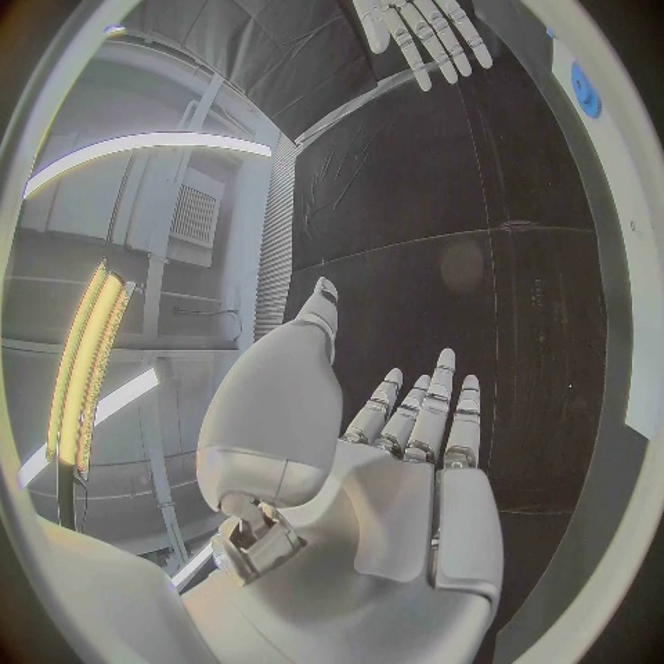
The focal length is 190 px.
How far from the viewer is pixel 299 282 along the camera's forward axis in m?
1.03

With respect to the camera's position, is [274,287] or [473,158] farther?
[274,287]

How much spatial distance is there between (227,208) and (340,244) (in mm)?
1483

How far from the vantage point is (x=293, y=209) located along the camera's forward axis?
3.671 ft

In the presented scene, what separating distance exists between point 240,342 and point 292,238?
0.88 metres

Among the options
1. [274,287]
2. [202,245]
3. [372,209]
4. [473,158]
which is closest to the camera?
[473,158]

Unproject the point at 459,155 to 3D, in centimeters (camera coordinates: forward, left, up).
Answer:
(48.4, -46.6, 53.3)

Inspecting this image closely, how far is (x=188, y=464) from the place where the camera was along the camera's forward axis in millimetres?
1223

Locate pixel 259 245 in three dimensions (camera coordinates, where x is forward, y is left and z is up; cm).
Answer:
(139.8, 62.2, 58.2)

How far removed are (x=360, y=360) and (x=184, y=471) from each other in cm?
177.9

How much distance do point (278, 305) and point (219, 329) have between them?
94.8cm

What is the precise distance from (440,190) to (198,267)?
6.592ft

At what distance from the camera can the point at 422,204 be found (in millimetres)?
596

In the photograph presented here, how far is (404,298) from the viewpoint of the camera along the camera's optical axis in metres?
0.65

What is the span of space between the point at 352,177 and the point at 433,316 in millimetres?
673

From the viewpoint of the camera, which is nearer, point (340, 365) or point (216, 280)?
point (340, 365)

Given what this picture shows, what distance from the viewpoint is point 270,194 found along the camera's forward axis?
1.37 meters

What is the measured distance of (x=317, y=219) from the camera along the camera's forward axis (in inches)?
37.84

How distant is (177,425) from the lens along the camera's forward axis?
3.922 feet

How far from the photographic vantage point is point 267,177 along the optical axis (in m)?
1.42

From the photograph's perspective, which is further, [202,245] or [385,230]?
[202,245]

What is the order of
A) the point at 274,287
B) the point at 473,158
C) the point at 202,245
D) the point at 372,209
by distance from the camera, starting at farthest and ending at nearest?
the point at 202,245 > the point at 274,287 > the point at 372,209 > the point at 473,158

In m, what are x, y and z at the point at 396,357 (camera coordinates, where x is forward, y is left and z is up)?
(0.659, -0.223, -0.069)
